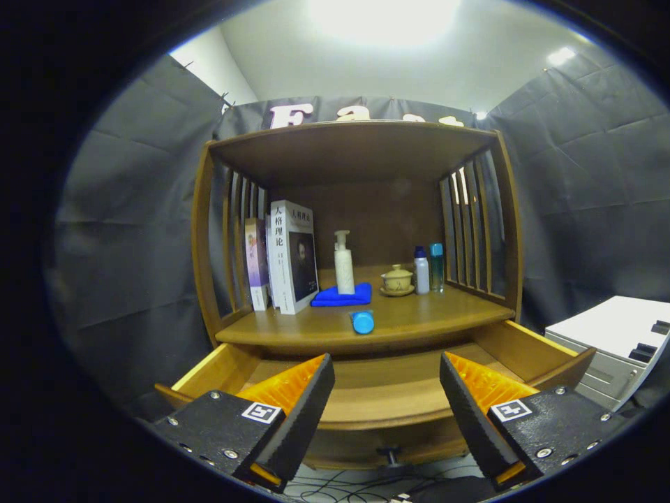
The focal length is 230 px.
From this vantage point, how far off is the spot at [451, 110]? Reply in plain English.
I'd say 104.7 cm.
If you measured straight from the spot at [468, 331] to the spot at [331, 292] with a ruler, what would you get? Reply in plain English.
Around 35.7 cm.
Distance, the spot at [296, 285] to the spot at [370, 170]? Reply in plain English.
I'd say 37.8 cm.
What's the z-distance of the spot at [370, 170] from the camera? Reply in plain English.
56.4 cm.
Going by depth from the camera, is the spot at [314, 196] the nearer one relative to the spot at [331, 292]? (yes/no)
no
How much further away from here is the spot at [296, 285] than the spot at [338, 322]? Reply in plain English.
The spot at [296, 285] sits 10.1 cm further back.
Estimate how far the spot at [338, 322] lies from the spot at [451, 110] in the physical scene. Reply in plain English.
That's roughly 152.0 cm.
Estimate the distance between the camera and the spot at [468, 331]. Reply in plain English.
43.8 cm.
